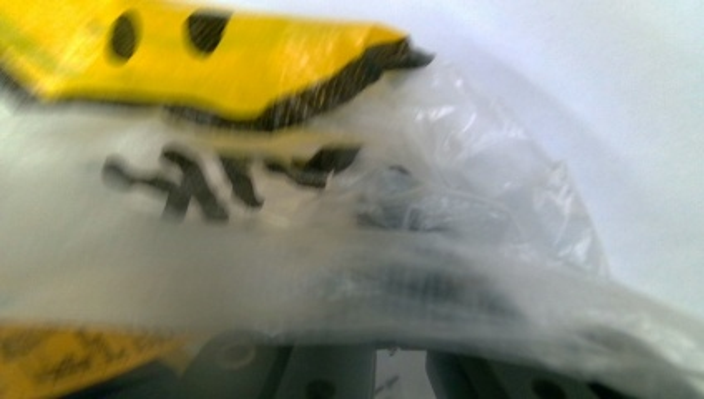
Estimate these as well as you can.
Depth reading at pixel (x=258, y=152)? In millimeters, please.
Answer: 110mm.
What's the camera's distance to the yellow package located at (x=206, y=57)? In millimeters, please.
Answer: 113mm.
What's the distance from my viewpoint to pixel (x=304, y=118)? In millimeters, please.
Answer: 108mm.
